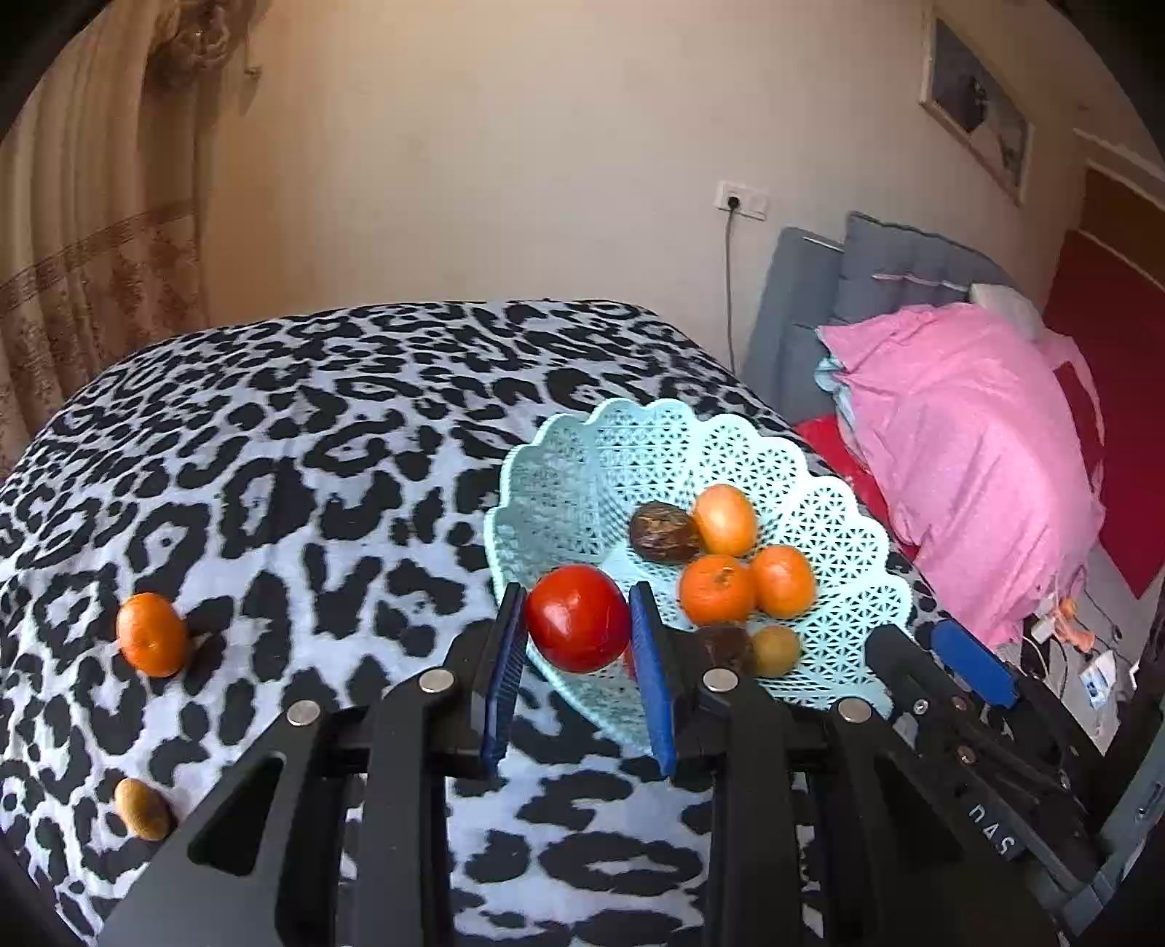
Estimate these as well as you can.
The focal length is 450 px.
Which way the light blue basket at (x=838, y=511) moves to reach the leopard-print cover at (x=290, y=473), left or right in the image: left.
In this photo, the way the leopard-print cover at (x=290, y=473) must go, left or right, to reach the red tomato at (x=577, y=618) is right.
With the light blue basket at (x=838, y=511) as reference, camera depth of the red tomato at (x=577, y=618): closer.
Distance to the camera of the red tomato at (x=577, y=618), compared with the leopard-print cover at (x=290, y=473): closer.
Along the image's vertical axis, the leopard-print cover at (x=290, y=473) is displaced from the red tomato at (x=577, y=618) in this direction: up.
